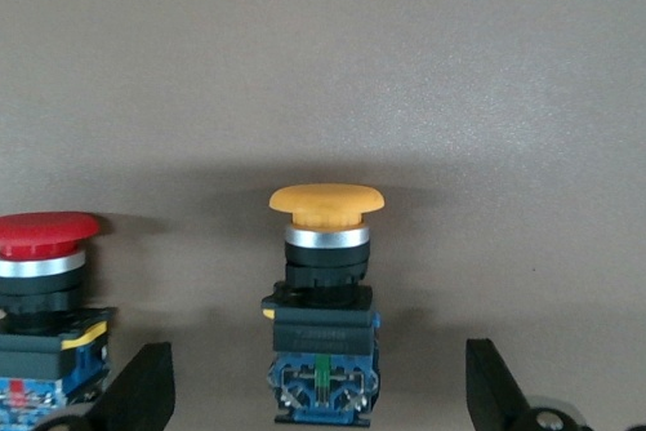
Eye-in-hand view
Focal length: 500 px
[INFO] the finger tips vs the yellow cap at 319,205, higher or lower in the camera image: Lower.
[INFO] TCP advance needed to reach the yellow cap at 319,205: 0.008 m.
